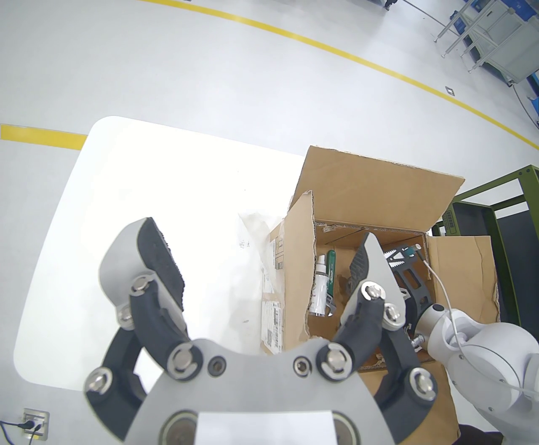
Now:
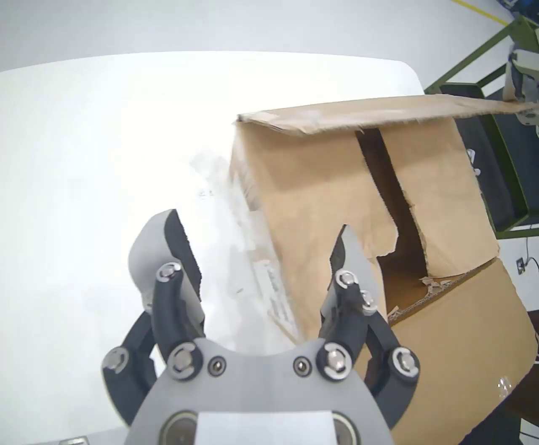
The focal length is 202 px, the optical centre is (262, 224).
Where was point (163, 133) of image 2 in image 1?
[230, 197]
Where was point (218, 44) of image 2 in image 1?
[280, 121]
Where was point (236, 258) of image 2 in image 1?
[250, 296]
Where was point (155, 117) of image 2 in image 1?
[228, 185]
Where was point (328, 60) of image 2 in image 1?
hidden
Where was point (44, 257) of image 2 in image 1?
hidden
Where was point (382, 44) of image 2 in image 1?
[416, 150]
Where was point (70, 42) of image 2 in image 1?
[171, 87]
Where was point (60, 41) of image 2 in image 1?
[164, 84]
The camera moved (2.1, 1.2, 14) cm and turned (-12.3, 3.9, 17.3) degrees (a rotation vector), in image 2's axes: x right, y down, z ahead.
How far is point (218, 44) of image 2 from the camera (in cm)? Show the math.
Same point in image 1: (280, 121)
Lens distortion: too large to triangulate
Depth by eye ~ 107.1 cm
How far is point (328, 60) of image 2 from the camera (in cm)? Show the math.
Same point in image 1: hidden, so can't triangulate
Depth by eye ~ 43.0 cm
